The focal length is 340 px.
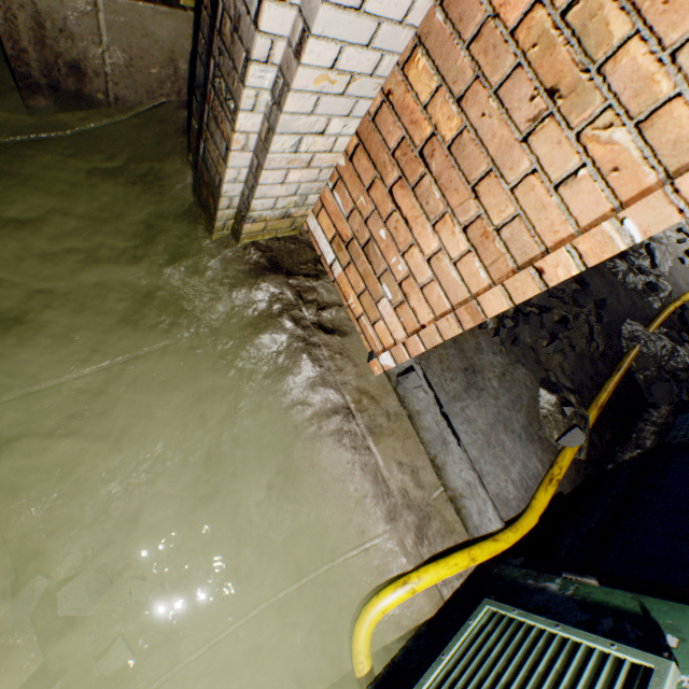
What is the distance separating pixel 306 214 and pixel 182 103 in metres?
0.94

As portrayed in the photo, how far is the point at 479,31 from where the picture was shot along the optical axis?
3.18ft

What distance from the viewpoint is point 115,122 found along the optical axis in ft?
6.09

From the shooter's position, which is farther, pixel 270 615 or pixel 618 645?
pixel 270 615

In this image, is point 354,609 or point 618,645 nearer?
point 618,645

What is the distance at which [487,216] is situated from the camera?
1.12 metres

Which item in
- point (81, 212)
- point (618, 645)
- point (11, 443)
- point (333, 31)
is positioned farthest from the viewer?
point (81, 212)

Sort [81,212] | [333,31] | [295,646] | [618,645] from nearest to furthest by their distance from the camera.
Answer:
[333,31]
[618,645]
[295,646]
[81,212]

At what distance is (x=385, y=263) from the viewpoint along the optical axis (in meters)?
1.54

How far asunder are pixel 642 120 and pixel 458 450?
156 centimetres

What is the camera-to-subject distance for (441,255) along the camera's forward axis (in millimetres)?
1302

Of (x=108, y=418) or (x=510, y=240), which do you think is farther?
(x=108, y=418)

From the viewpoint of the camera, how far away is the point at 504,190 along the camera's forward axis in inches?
41.4

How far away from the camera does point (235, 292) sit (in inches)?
68.1

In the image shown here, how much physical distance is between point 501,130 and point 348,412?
1.25m

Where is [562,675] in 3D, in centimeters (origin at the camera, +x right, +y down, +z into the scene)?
(64, 97, 101)

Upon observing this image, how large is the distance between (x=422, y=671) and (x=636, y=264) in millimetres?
4605

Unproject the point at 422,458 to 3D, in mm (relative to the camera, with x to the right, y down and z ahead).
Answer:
(404, 588, 1782)

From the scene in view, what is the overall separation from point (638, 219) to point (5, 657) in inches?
96.2

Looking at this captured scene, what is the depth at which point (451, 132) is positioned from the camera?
3.69 feet

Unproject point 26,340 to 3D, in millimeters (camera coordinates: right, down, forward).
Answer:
(-1373, -16, 1486)

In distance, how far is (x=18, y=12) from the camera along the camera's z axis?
129 cm

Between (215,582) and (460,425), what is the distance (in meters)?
1.44
